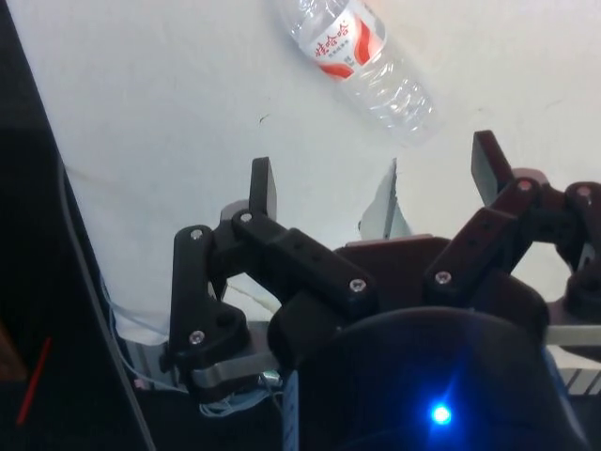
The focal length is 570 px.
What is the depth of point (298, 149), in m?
0.636
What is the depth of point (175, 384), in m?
0.970
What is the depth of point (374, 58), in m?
0.494
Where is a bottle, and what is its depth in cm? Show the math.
Pixel: (339, 33)
Edges: (339, 82), (386, 34)
Span in pixels = sqrt((386 - 339)^2 + (82 - 34)^2) = 67 px
Real span ≈ 5.6 cm
Distance from the camera = focal length * real span / span in pixels = 570 * 5.6 / 67 = 47.6 cm
